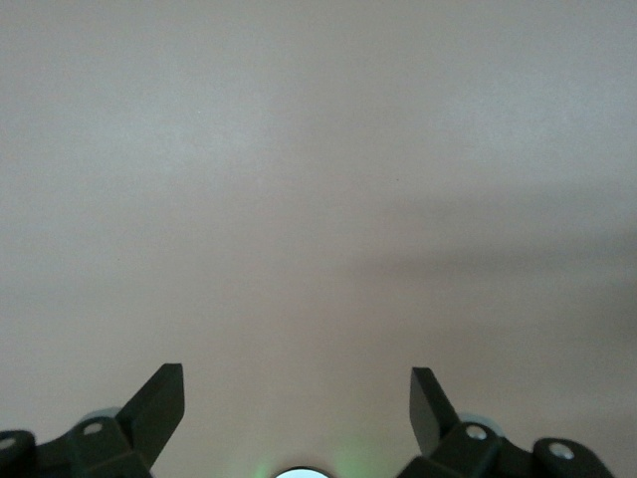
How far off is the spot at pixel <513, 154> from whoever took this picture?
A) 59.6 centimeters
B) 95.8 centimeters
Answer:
A) 59.6 centimeters
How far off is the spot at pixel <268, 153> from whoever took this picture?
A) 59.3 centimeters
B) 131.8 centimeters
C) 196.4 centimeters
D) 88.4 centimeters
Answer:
A) 59.3 centimeters
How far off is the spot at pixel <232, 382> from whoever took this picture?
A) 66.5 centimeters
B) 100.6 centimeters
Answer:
A) 66.5 centimeters
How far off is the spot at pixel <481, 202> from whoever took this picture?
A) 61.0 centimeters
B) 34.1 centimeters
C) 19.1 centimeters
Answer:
A) 61.0 centimeters
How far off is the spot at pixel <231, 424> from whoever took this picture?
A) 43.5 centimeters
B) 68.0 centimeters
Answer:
B) 68.0 centimeters
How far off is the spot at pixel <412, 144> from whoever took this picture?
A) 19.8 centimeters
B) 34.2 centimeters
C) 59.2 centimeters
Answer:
C) 59.2 centimeters
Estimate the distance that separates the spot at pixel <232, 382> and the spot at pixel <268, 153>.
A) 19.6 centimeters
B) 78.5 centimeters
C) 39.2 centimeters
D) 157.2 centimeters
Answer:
C) 39.2 centimeters
